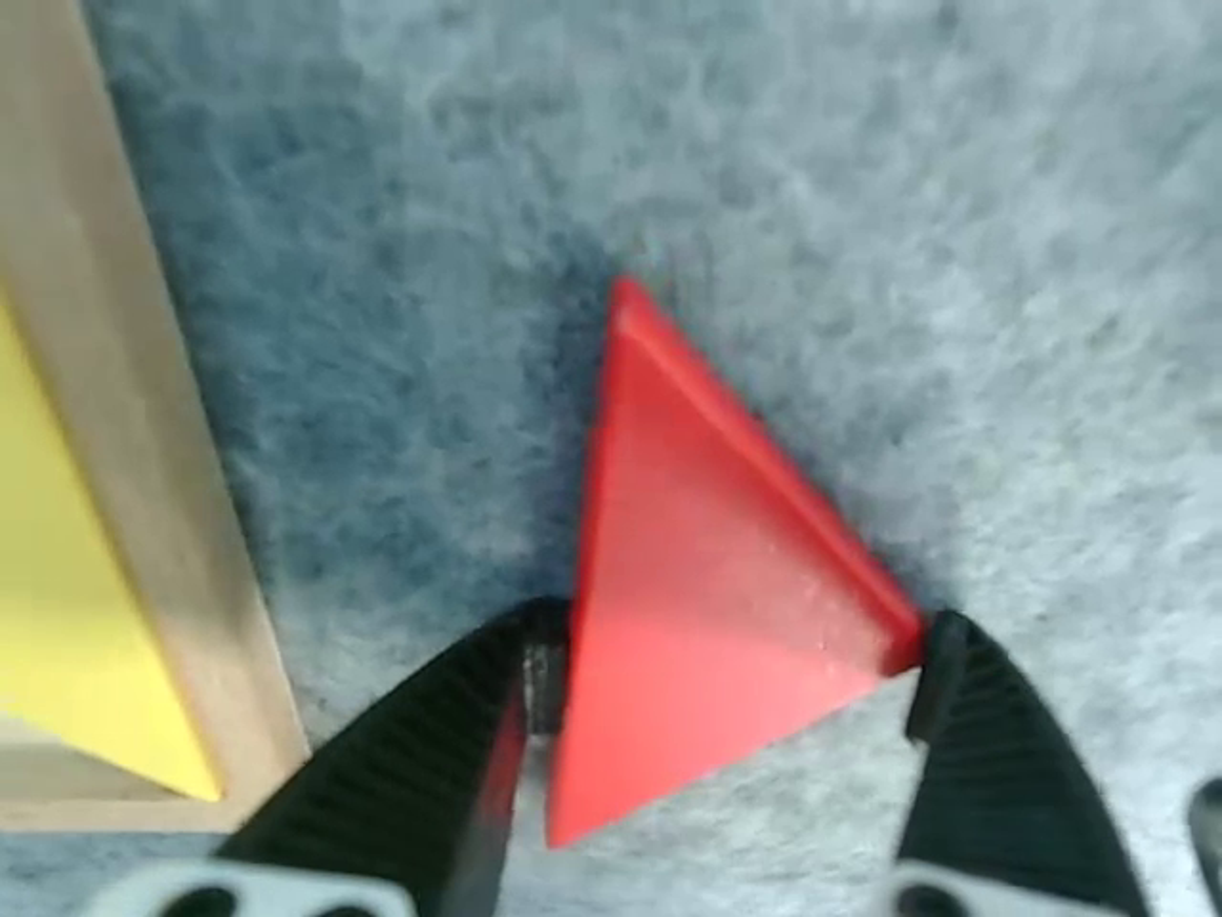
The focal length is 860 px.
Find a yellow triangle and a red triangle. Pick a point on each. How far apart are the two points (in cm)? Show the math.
Yellow triangle: pixel (83, 667), depth ≈ 10.3 cm
Red triangle: pixel (736, 616), depth ≈ 10.3 cm
Gap across the image ≈ 7.9 cm
Depth gap = 10.3 − 10.3 = 0.0 cm
Distance = √(gap across the image² + depth gap²) = √(7.9² + 0.0²) = 7.9 cm
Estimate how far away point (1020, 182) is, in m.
0.08
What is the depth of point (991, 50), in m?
0.07
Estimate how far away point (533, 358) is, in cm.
9.1
